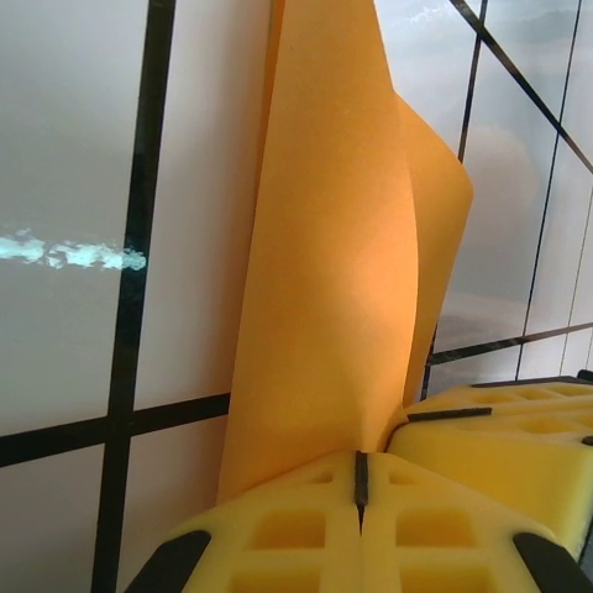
1. does the paper @ (332, 247) fall within 0.06 meters of gripper tips
Return a boolean.
True
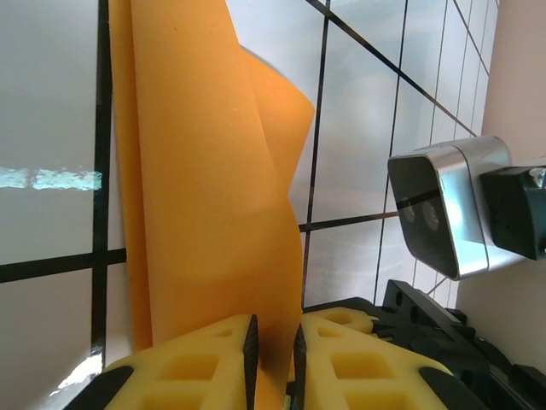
2. does the paper @ (206, 171) fall within 0.03 meters of gripper tips
Return a boolean.
False
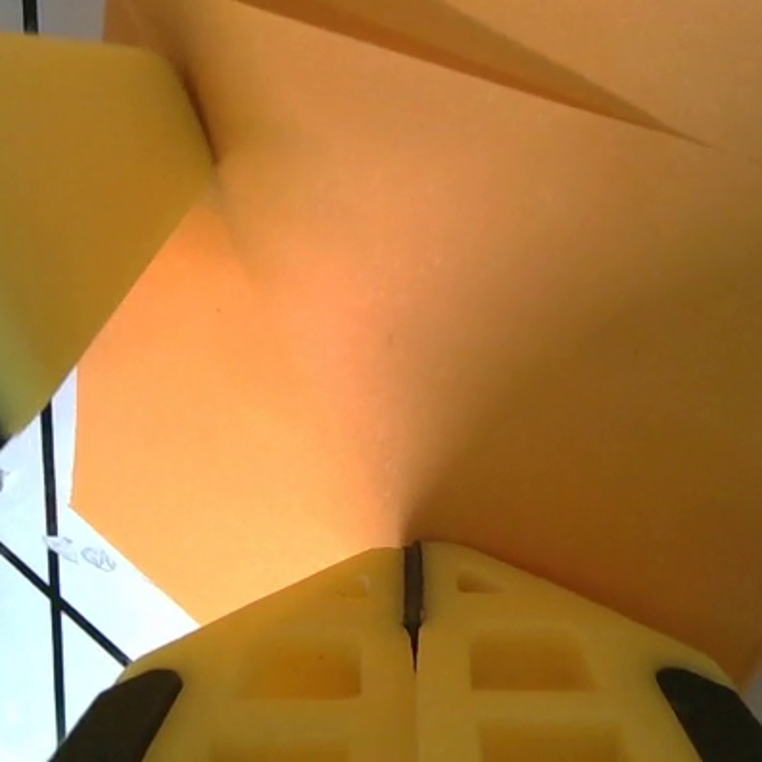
3. does the paper @ (553, 323) fall within 0.02 meters of gripper tips
Return a boolean.
False
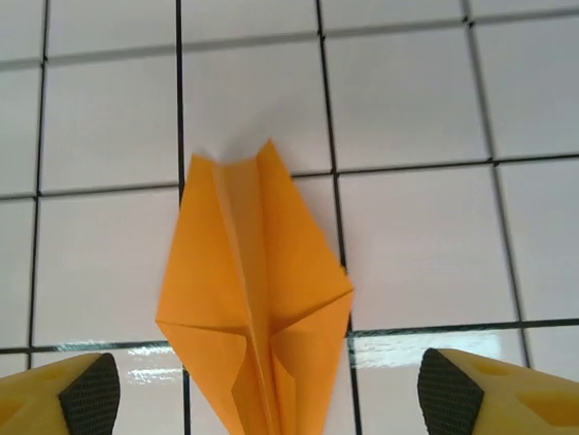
4. does the paper plane @ (254, 301) fall within 0.1 meters of gripper tips
Return a boolean.
False
